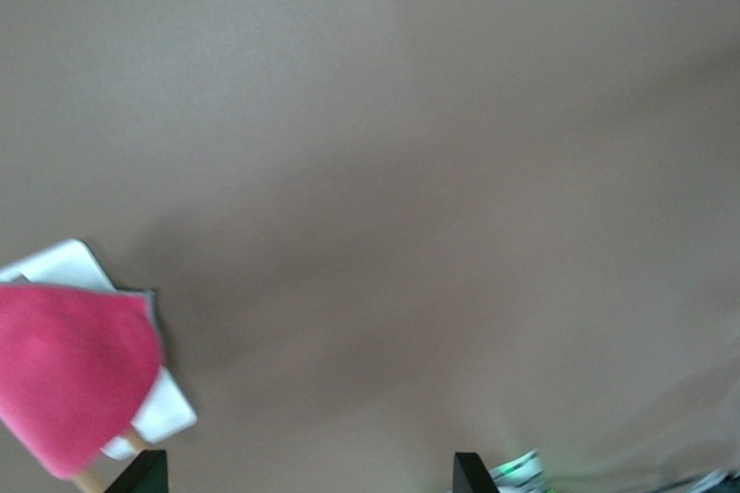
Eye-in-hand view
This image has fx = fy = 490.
- Lateral offset, tool tip to the towel at (x=54, y=372)? I need it in cm.
- About 23.6 cm to the left.
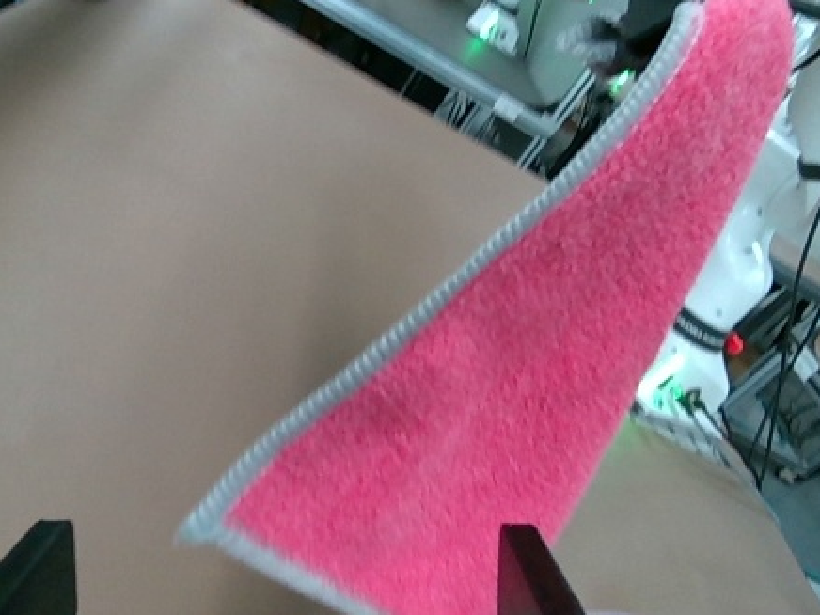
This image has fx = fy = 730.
- Lateral offset, tool tip to the towel at (x=555, y=333)? I need it in cm.
- About 6.3 cm to the right.
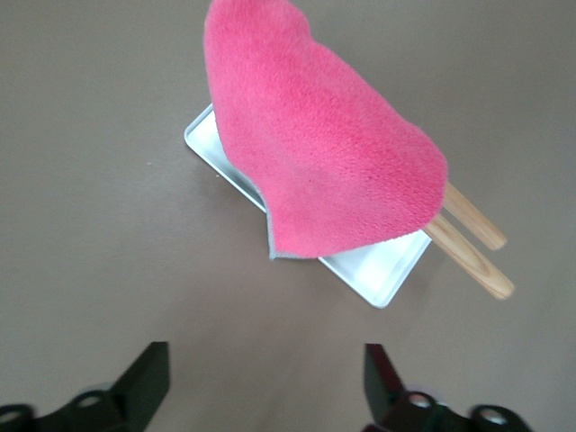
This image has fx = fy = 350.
- Lateral offset, tool tip to the rods at (x=468, y=256)? I need it in cm.
- About 11.7 cm to the right.
